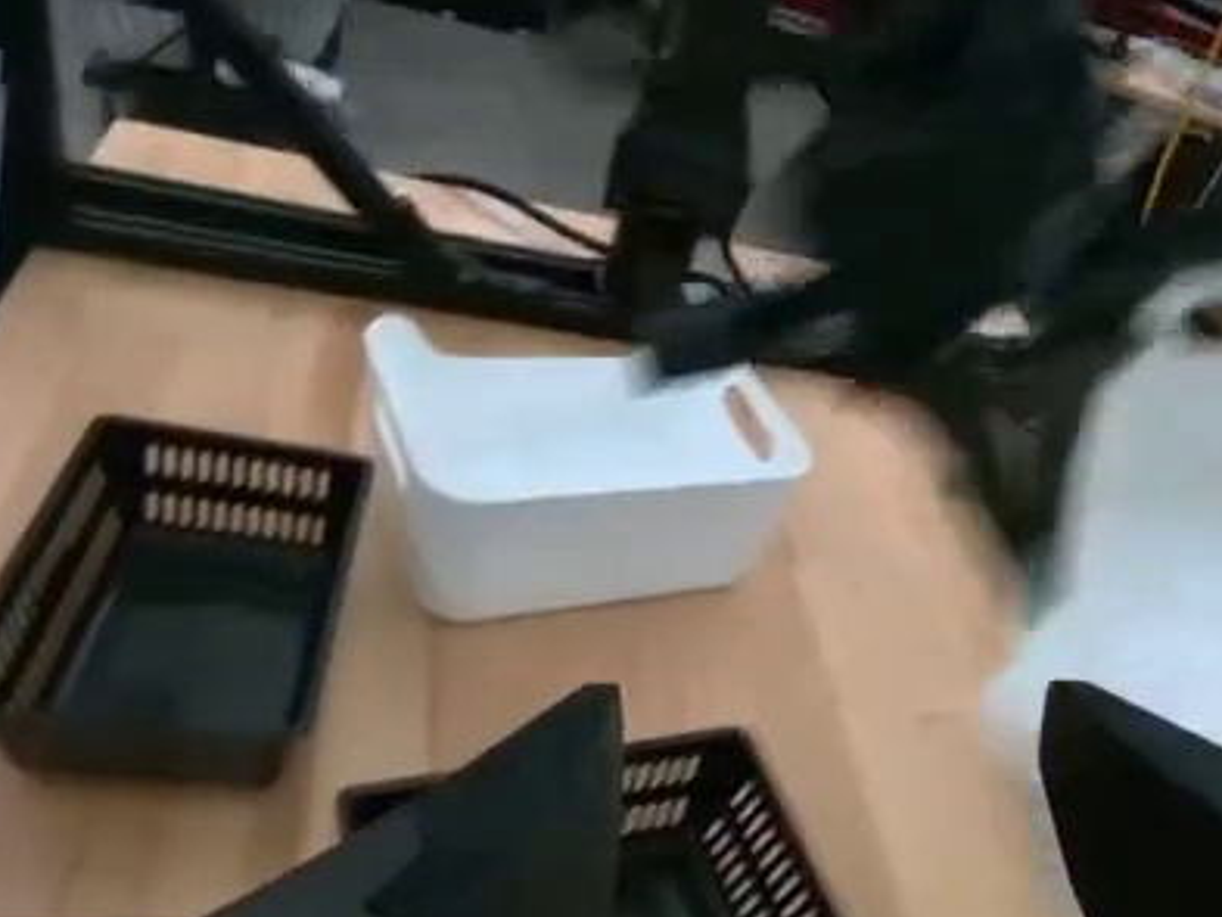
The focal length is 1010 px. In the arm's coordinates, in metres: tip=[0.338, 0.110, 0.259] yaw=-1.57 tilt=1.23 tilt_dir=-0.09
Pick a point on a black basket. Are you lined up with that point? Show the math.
Black basket: pixel (132, 666)
Spot straight below the gripper: below the image
Offset right in the image: about -0.193 m
Offset up in the image: about 0.197 m
Image right, in the arm's axes = (cos(yaw), sin(yaw)) = (cos(-1.57), sin(-1.57)) = (0.001, -1.000)
Image up, in the arm's axes = (-sin(yaw), cos(yaw)) = (1.000, 0.001)
Move = offset right * image right + offset up * image up = -0.193 * (0.001, -1.000) + 0.197 * (1.000, 0.001) = (0.197, 0.193) m
Goal = tip + move = (0.338, 0.110) + (0.197, 0.193) = (0.535, 0.303) m
Distance to move = sqrt(0.197^2 + 0.193^2) = 0.276 m
Lined up (within 0.02 m)? 0.276 >= 0.02, so no
